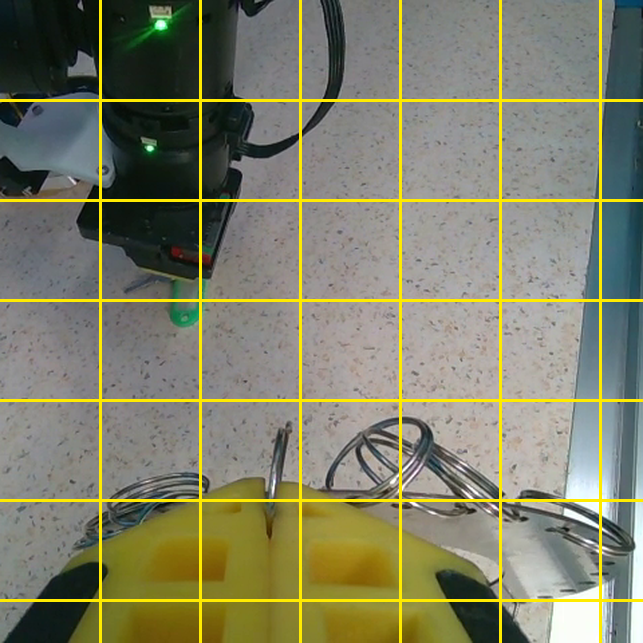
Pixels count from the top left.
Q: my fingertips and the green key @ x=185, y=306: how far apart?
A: About 249 millimeters.
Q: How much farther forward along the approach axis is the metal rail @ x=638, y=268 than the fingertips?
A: About 226 millimeters.
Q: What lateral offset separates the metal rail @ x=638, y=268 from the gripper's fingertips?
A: 219 millimeters to the right.
